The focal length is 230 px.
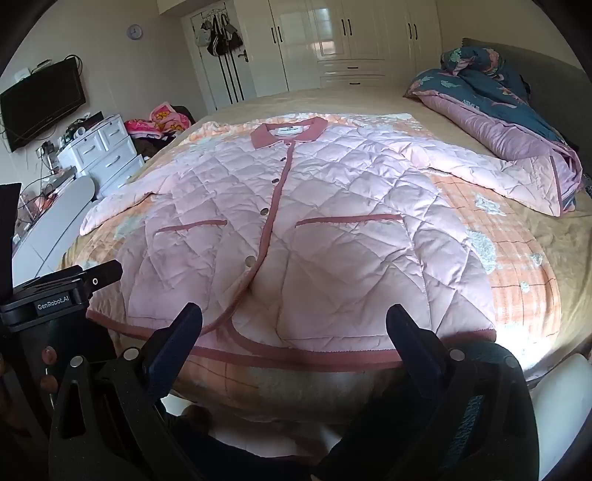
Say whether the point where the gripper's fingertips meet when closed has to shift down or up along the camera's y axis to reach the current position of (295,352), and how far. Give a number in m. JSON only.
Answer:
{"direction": "down", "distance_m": 0.062}

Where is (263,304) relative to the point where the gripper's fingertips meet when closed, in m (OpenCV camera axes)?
(-0.033, 0.026, 0.096)

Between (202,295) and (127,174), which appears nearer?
(202,295)

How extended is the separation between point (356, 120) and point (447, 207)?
0.47 metres

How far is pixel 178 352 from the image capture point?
7.8cm

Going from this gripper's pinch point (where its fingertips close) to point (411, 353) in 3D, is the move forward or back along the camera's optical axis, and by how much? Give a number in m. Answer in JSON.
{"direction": "back", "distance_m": 0.054}

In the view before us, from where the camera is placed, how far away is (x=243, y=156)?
474 mm

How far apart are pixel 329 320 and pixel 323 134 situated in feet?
1.46

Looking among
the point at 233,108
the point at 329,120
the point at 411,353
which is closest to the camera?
the point at 411,353

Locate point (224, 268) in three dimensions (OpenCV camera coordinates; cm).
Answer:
(-8.2, 3.1, 25.9)

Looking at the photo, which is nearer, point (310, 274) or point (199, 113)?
point (310, 274)

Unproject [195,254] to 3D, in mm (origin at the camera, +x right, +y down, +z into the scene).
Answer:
(-125, 15, 270)

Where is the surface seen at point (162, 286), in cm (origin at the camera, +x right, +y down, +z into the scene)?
(-17.3, 5.7, 25.8)

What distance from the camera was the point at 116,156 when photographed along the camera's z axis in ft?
4.04

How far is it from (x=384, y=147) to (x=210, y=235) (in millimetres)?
372

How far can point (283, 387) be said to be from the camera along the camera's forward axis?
0.18m

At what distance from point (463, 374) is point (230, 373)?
0.663 ft

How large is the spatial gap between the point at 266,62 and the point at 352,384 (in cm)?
294.0

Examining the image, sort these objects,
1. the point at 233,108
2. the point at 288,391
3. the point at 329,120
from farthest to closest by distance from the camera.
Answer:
the point at 233,108
the point at 329,120
the point at 288,391

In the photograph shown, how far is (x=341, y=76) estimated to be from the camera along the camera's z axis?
2080 millimetres

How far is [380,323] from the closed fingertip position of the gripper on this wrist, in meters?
0.10

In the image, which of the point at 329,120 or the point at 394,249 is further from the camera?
the point at 329,120

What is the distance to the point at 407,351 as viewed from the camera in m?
0.08

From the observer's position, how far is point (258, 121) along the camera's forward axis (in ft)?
2.49

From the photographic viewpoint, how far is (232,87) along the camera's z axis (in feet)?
8.90

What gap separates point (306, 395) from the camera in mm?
172

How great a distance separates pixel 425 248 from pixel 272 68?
280.7 centimetres
